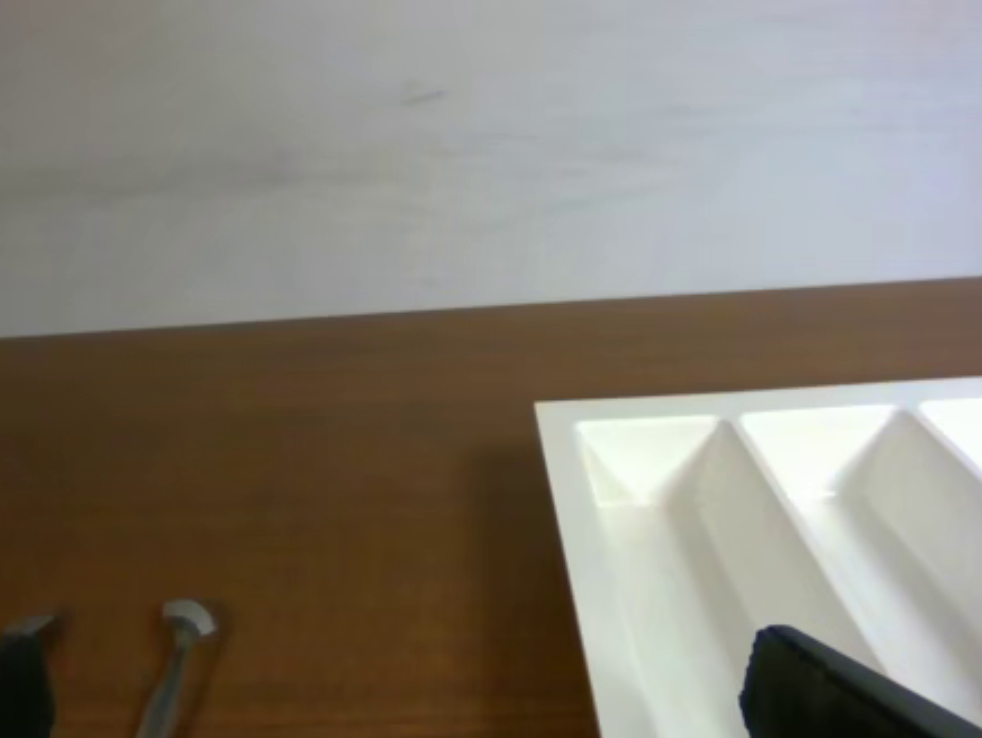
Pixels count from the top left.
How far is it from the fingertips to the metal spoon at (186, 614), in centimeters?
26.8 cm
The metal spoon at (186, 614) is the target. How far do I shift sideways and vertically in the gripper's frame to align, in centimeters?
left: 9.9 cm / down: 16.1 cm
